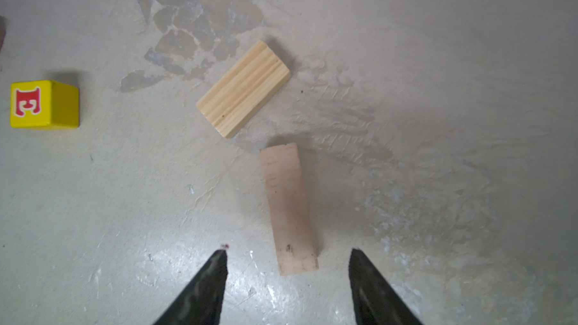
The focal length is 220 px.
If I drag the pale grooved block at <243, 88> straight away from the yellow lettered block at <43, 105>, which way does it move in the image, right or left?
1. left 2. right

2

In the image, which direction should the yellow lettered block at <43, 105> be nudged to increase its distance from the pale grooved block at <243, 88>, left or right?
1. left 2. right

1

